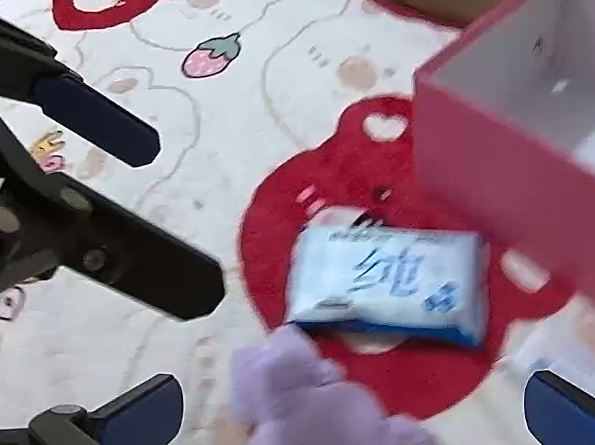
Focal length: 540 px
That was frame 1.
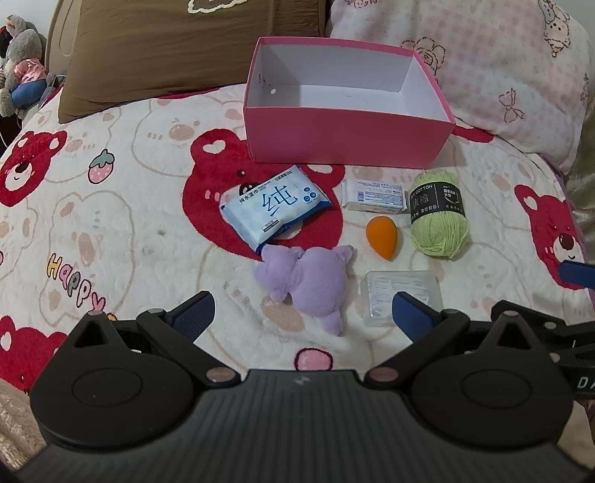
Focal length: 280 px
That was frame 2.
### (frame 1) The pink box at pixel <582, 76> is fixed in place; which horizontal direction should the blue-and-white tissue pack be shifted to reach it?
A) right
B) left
A

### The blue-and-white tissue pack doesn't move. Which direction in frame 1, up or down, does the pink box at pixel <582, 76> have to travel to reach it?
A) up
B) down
B

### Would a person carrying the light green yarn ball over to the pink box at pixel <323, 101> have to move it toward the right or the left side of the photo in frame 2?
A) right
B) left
B

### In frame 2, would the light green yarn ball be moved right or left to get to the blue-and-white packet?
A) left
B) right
A

